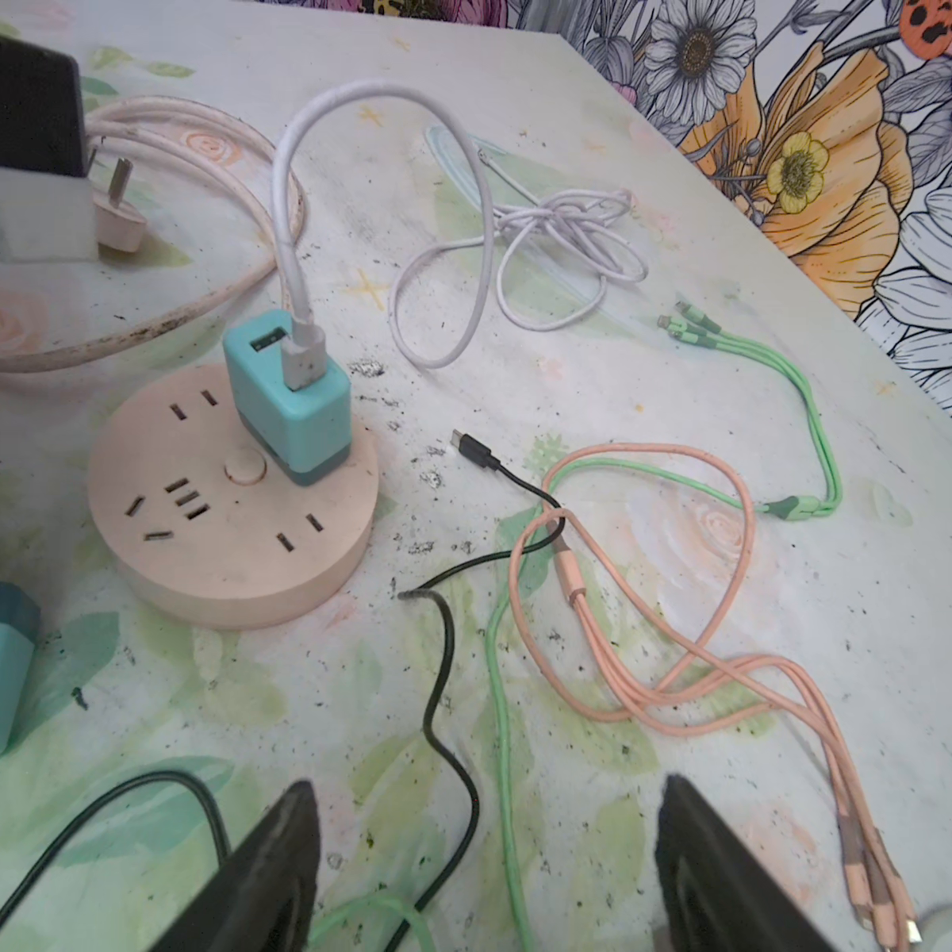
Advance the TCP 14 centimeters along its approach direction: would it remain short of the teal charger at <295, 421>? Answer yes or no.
no
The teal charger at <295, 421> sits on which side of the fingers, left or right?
Left, that's it.
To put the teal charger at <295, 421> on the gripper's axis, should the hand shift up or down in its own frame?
Shift up.
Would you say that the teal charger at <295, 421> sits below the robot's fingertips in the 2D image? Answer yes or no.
No.
